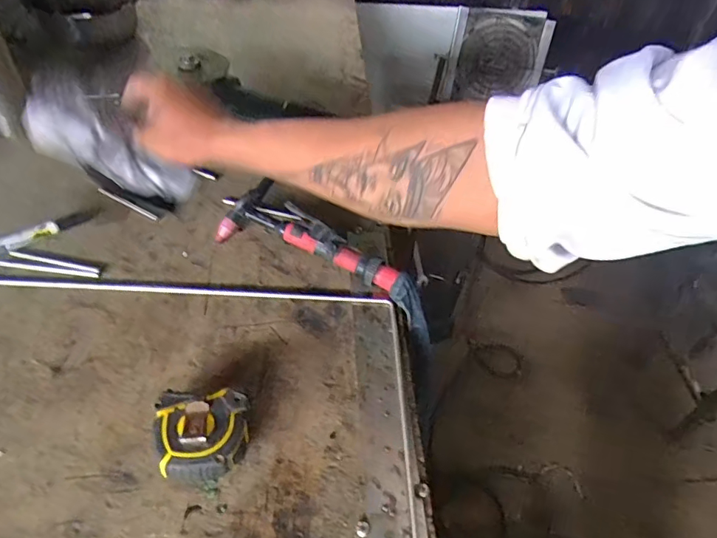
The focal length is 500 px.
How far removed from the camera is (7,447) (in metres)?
0.390

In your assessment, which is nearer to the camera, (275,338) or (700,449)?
(275,338)

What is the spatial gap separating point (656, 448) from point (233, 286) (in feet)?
4.095

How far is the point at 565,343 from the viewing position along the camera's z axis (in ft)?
4.824

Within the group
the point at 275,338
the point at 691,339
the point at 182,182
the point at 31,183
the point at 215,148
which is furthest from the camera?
the point at 691,339

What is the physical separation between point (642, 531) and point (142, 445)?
3.862ft

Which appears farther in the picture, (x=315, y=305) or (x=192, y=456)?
(x=315, y=305)

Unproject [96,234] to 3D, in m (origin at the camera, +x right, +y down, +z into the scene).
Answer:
(-0.290, -0.038, 0.550)

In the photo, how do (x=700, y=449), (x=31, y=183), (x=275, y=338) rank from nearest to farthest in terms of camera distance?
(x=275, y=338) → (x=31, y=183) → (x=700, y=449)

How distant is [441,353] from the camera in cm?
137.1

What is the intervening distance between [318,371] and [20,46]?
2.572 feet

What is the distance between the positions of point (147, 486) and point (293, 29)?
82.1 cm

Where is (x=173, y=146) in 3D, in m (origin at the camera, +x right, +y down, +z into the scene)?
(-0.161, -0.107, 0.433)

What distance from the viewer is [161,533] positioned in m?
0.358

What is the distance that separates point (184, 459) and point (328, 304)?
0.207 meters

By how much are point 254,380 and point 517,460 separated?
953mm

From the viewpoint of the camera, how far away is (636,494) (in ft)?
3.881

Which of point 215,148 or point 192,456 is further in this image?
point 215,148

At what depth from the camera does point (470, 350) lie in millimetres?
1424

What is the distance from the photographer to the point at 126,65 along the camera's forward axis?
94.7cm

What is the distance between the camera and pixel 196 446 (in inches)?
14.48

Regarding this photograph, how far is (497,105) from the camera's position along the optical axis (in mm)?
296

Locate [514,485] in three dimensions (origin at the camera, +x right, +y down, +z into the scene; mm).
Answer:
(364, 505, 1162)
